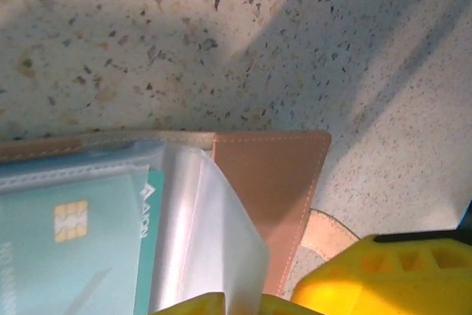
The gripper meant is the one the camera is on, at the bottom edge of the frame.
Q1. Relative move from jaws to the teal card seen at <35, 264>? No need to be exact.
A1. Measured from the fingertips in the gripper frame, the teal card seen at <35, 264> lies 5 centimeters to the left, 1 centimeter up and 0 centimeters forward.

